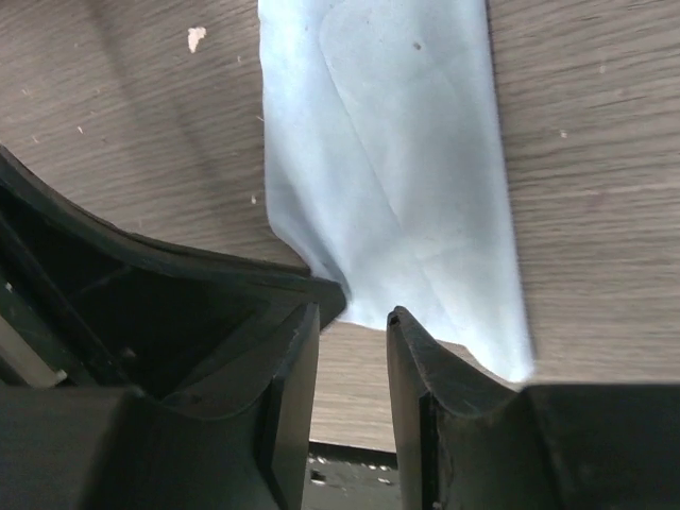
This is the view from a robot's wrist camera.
Work out how far the surface at (429, 339) is from the camera's viewpoint. about 0.110m
Give me the depth of the surface at (678, 213). about 0.126m
Judging by depth only, is the surface at (338, 422) nearer to the viewer than the surface at (517, 88)? no
Camera-to-surface at (665, 244) range? about 0.131m
How far into the scene is the surface at (508, 155), counting from the camera? about 0.140m
